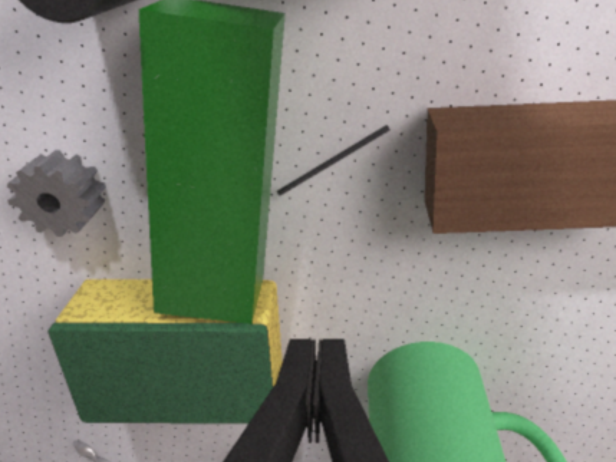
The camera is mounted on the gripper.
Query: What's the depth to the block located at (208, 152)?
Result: 0.205 m
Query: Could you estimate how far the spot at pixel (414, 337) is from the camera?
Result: 0.302 m
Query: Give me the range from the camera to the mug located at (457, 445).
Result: 0.246 m
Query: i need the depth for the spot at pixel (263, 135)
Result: 0.199 m
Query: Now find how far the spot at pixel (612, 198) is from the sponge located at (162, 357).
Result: 0.226 m
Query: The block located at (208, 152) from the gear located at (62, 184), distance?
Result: 0.081 m
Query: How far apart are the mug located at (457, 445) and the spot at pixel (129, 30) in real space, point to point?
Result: 0.243 m
